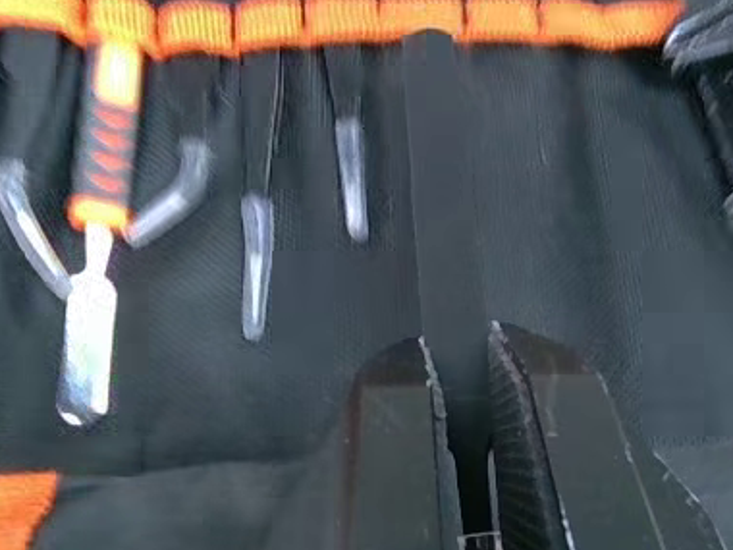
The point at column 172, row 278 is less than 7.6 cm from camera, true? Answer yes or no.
No

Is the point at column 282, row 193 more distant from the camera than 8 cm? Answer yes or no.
Yes

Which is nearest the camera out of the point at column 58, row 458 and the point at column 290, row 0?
The point at column 58, row 458

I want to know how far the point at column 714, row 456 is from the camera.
Roughly 12.5 cm

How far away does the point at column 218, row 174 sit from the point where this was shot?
Roughly 14.1 cm

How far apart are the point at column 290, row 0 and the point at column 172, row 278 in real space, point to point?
Roughly 6.4 cm

